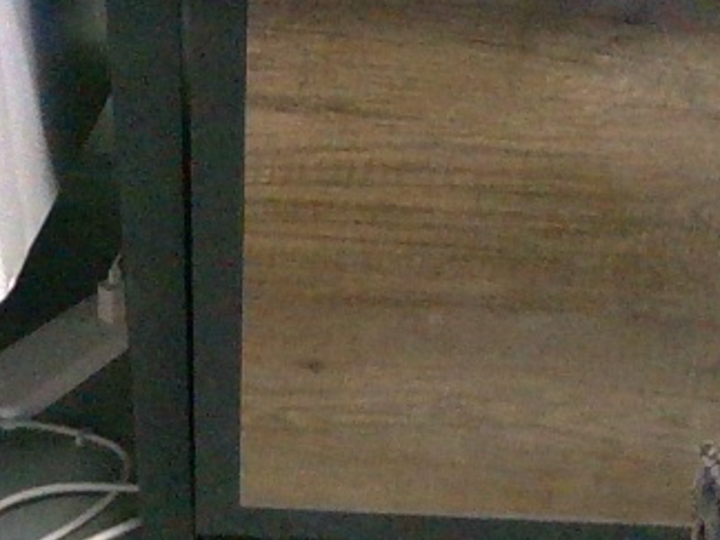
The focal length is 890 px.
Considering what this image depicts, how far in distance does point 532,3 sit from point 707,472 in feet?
1.158

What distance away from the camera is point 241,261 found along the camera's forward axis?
0.493 meters

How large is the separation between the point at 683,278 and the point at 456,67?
18.2 centimetres

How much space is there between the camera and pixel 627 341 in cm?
53.3

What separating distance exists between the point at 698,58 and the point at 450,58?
0.119 metres

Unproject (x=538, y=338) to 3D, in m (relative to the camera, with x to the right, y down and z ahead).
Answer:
(0.103, 0.040, 0.531)

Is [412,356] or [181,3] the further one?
[412,356]

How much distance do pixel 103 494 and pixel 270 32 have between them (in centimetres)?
50.0

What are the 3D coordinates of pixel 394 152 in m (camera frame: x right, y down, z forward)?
(0.017, -0.060, 0.460)

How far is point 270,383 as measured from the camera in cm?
54.4

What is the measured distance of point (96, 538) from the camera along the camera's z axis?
72.7cm

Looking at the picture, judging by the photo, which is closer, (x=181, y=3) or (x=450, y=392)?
(x=181, y=3)

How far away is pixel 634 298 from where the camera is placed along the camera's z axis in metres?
0.517

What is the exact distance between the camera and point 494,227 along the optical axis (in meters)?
0.487

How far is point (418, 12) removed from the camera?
42.2 cm

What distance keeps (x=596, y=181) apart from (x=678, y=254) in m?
0.069

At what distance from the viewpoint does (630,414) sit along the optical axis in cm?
56.4

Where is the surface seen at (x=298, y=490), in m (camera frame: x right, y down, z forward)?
(-0.042, 0.149, 0.598)

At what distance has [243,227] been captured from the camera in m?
0.481

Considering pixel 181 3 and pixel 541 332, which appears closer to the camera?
pixel 181 3

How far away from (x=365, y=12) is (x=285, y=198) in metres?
0.106
